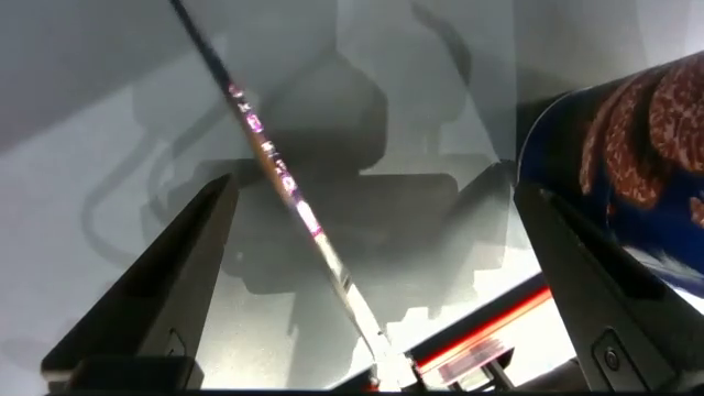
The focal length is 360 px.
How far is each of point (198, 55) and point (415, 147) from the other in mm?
88

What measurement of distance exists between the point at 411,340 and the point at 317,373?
40 mm

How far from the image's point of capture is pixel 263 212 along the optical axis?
14.0 cm

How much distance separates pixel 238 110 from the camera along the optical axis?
0.137 meters

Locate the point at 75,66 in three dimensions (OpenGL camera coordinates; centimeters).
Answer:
(-9.9, 4.9, -13.2)

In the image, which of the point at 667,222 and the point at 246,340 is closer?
the point at 667,222

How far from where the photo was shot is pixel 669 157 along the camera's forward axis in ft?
0.274

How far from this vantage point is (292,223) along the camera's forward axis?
0.465 ft

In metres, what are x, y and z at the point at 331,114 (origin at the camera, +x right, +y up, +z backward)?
(-0.007, 0.034, -0.140)

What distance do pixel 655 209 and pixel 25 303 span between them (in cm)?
20.2

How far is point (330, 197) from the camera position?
0.465ft

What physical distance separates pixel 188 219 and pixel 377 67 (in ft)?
0.287

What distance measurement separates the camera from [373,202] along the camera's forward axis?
5.63 inches

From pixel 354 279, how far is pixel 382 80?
0.078m

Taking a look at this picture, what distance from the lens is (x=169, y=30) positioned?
0.438ft

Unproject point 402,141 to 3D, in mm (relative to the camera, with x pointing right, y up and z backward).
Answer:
(20, 24, -142)

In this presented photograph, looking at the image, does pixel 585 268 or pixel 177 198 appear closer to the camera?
pixel 585 268

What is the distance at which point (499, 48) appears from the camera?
14.2 centimetres

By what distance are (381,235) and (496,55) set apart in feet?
0.274

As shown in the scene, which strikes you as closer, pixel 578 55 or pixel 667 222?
pixel 667 222

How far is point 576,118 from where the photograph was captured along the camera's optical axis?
0.120 meters
